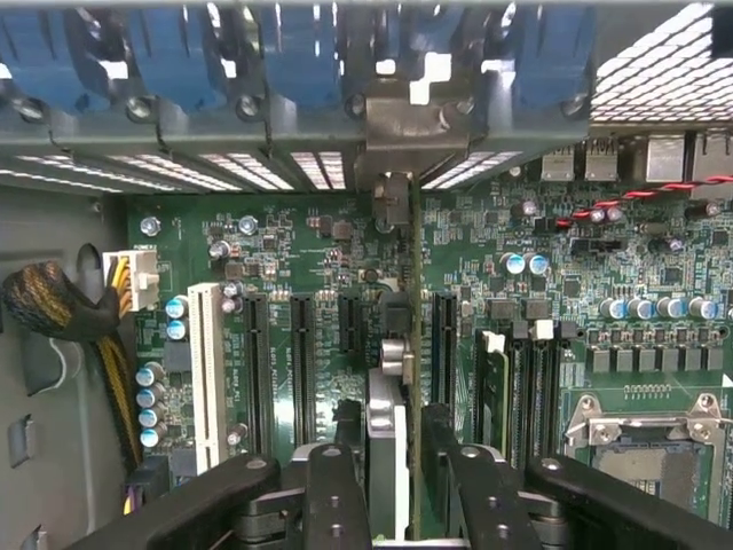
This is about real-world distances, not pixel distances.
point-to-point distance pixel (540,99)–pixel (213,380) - 0.162 m.
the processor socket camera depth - 0.207 m.
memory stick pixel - (493,390)
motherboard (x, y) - (309,246)
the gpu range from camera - 0.137 m.
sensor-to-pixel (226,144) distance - 0.091 m.
